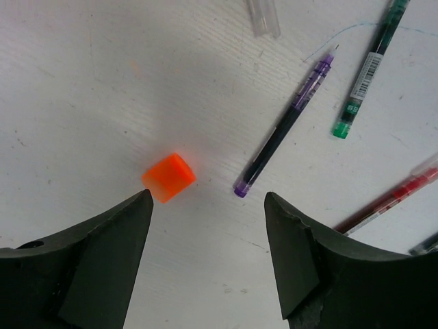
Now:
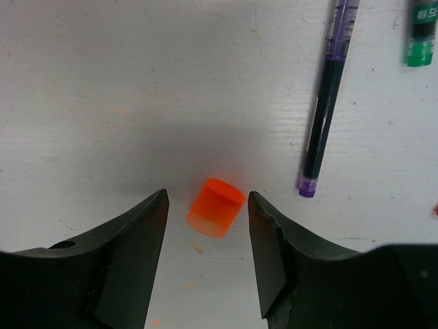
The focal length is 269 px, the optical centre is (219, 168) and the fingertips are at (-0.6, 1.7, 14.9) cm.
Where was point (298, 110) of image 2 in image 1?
[260, 130]
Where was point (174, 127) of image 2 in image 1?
[168, 100]
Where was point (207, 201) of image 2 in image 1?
[166, 169]
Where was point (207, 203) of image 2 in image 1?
[165, 171]
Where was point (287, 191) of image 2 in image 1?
[226, 186]
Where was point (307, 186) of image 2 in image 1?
[243, 187]
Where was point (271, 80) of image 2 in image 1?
[251, 102]
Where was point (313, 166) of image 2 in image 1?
[252, 175]
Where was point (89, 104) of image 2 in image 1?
[110, 48]
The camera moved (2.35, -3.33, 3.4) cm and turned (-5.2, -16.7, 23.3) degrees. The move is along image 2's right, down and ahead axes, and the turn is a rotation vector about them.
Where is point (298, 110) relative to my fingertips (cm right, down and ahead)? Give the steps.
Match in image 1: (260, 130)
Lens distortion: small
Without the rotation = (260, 130) rotated by (5.2, 16.7, -23.3) degrees = (319, 69)
Parallax in y = 69 - 110 = -41 px
Pixels from centre = 69 - 168 = -99 px
Depth = (focal length × move down - pixels from centre × move ahead) / parallax = (269 × (-3.33) - (-99) × 3.4) / (-41) = (-895.77 - (-336.6)) / (-41) = -559.17 / (-41) = 13.6 cm
Right of the camera = (x - centre x) × depth / focal length = (298 - 219) × 13.6 / 269 = 4.0 cm
Down from the camera = (y - centre y) × depth / focal length = (110 - 168) × 13.6 / 269 = -2.9 cm
Offset = (right, down, depth) - fingertips = (4.0, -2.9, 13.6) - (-0.6, 1.7, 14.9) = (4.6, -4.6, -1.3) cm
Between the fingers? no
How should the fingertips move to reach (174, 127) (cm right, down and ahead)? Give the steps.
Match in image 1: (168, 100)
Lens distortion: small
Without the rotation = (168, 100) rotated by (5.2, 16.7, -23.3) degrees = (217, 86)
Parallax in x = 217 - 174 = 43 px
Pixels from centre = 217 - 219 = -2 px
Depth = (focal length × move right - pixels from centre × move ahead) / parallax = (269 × 2.35 - (-2) × 3.4) / 43 = (632.15 - (-6.8)) / 43 = 638.95 / 43 = 14.9 cm
Right of the camera = (x - centre x) × depth / focal length = (174 - 219) × 14.9 / 269 = -2.5 cm
Down from the camera = (y - centre y) × depth / focal length = (127 - 168) × 14.9 / 269 = -2.3 cm
Offset = (right, down, depth) - fingertips = (-2.5, -2.3, 14.9) - (-0.6, 1.7, 14.9) = (-1.9, -4.0, 0.0) cm
Between the fingers? no
